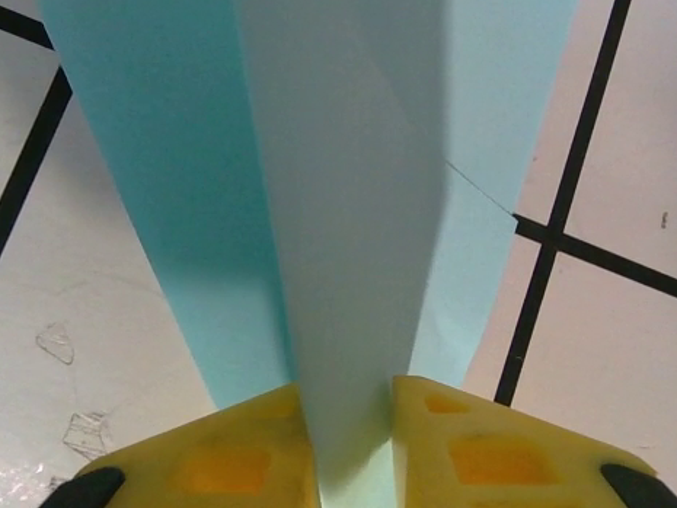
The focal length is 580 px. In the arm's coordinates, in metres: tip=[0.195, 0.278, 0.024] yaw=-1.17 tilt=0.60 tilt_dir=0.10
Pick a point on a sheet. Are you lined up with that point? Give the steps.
Sheet: at (332, 136)
Where the gripper would land if lowered straight down: (343, 393)
Offset right in the image ≈ -0.001 m
Offset up in the image ≈ 0.048 m
Image right, in the arm's axes = (cos(yaw), sin(yaw)) = (cos(-1.17), sin(-1.17)) = (0.390, -0.921)
Image up, in the arm's axes = (-sin(yaw), cos(yaw)) = (0.921, 0.390)
Move = offset right · image right + offset up · image up = -0.001 · (0.390, -0.921) + 0.048 · (0.921, 0.390) = (0.044, 0.020) m
New position = tip + move = (0.195, 0.278) + (0.044, 0.020) = (0.239, 0.298) m
Distance to move = √(0.044² + 0.020²) = 0.048 m
Lined up (within 0.02 m)? 0.048 ≥ 0.02, so no
